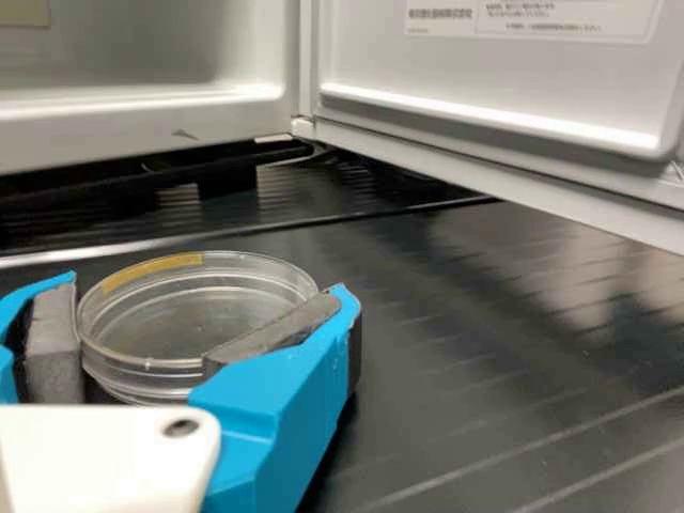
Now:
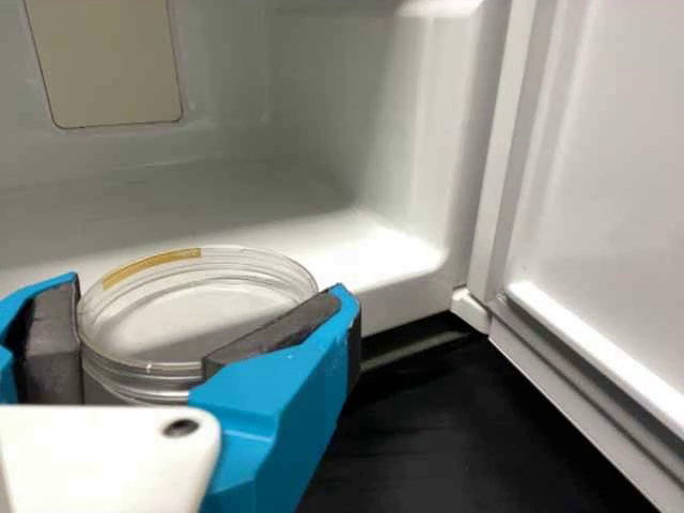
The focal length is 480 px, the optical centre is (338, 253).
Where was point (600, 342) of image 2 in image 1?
[367, 91]
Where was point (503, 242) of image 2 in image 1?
[317, 64]
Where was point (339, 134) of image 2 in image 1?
[197, 26]
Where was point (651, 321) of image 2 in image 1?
[386, 64]
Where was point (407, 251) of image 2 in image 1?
[258, 90]
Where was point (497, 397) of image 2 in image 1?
[325, 182]
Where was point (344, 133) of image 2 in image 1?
[201, 24]
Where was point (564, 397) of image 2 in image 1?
[357, 141]
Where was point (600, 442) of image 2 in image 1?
[375, 153]
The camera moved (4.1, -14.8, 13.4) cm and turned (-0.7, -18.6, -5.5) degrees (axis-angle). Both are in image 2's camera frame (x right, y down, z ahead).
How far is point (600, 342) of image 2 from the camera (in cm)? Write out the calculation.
Match in image 1: (367, 91)
Lens distortion: small
With the camera's turn undone = (367, 91) rotated by (0.7, 18.6, 5.5) degrees = (551, 82)
Disparity in y = 82 - 342 = -260 px
Pixels from centre = 82 - 253 = -171 px
Depth = (focal length × move down - pixels from centre × move ahead) / disparity = (480 × (-14.8) - (-171) × 13.4) / (-260) = (-7104 - (-2291.4)) / (-260) = -4812.6 / (-260) = 18.5 cm
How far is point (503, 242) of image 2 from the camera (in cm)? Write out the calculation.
Match in image 1: (317, 64)
Lens distortion: small
With the camera's turn undone = (317, 64) rotated by (0.7, 18.6, 5.5) degrees = (497, 55)
Disparity in y = 55 - 242 = -187 px
Pixels from centre = 55 - 253 = -198 px
Depth = (focal length × move down - pixels from centre × move ahead) / disparity = (480 × (-14.8) - (-198) × 13.4) / (-187) = (-7104 - (-2653.2)) / (-187) = -4450.8 / (-187) = 23.8 cm
